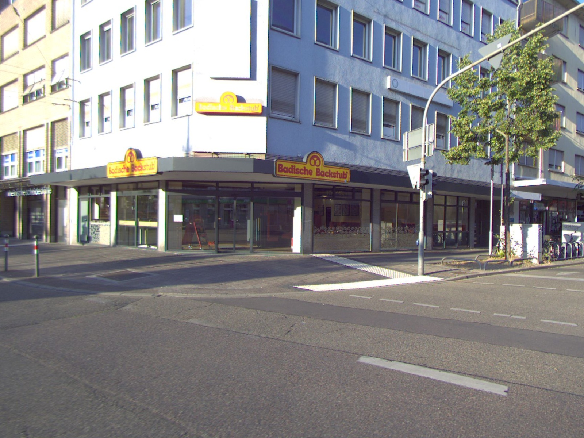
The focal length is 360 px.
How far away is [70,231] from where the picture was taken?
60.4 feet

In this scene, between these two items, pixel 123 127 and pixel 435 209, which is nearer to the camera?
pixel 123 127

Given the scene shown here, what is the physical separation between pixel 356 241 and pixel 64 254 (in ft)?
37.1

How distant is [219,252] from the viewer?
45.7ft

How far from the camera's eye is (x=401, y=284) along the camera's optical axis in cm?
881

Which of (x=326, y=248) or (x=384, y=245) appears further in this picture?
(x=384, y=245)

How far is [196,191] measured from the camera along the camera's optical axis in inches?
550

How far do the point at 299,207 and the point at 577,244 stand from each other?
1321cm

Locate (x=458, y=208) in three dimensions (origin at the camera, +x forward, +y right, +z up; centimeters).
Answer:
(1947, 932, 56)

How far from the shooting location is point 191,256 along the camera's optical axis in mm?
12792

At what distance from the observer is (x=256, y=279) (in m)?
9.16

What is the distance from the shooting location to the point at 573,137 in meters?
25.6

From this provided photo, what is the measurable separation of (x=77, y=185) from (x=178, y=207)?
6.44 metres

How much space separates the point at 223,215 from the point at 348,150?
13937 millimetres

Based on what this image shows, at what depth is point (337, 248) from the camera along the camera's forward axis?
582 inches

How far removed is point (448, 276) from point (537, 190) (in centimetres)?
1791

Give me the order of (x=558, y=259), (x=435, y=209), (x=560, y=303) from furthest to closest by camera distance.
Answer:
(x=435, y=209) > (x=558, y=259) > (x=560, y=303)

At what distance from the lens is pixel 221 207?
26157mm

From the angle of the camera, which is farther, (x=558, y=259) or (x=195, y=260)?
(x=558, y=259)

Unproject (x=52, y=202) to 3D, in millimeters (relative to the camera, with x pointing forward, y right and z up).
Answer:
(20480, -12938, 868)

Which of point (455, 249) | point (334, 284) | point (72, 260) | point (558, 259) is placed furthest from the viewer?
point (455, 249)

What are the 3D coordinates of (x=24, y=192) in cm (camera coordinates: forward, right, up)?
(2189, -1536, 145)

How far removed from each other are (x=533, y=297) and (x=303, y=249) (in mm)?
8150
